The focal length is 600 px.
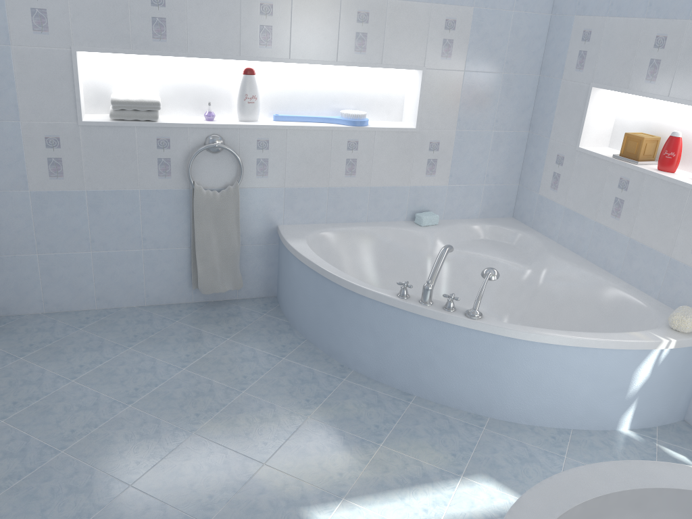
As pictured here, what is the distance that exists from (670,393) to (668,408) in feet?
0.26

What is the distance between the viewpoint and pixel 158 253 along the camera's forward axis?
3.23 metres

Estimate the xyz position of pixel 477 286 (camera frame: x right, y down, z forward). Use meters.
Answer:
(0.76, 0.16, 3.46)

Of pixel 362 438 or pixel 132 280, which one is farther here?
pixel 132 280

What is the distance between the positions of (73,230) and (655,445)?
9.48ft

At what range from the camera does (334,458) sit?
2.29 m

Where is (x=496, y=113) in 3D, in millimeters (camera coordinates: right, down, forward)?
(892, -864, 3555)

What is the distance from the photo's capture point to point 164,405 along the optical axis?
2.51 meters

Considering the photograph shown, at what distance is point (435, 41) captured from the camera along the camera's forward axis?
326 cm

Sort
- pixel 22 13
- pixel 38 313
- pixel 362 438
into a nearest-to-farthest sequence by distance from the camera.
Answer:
pixel 362 438, pixel 22 13, pixel 38 313

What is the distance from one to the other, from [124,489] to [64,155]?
1.65 meters

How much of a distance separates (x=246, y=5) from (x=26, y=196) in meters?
1.41

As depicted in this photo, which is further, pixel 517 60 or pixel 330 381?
pixel 517 60

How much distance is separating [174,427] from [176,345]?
2.10 feet

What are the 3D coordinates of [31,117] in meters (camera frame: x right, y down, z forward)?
(-1.47, -0.66, 2.79)

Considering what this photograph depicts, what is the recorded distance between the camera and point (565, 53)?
3.32m

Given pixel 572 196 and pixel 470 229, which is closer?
pixel 572 196

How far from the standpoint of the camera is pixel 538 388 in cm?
251

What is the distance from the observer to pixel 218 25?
2.89 m

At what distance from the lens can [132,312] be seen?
10.6ft

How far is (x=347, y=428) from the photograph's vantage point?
2.47 m

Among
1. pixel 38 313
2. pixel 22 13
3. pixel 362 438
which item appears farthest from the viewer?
pixel 38 313

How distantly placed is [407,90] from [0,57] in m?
2.07
